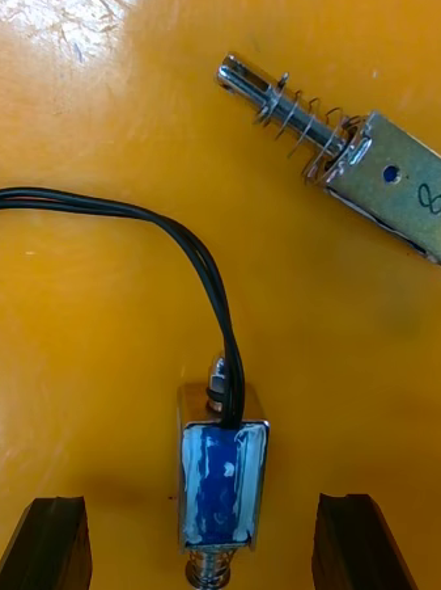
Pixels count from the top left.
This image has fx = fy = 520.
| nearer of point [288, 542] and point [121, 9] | Point [121, 9]. |
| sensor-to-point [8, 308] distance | 0.097m. |
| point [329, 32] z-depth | 0.086m. |
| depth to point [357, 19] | 0.086m. |
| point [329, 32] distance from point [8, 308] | 0.077m. |
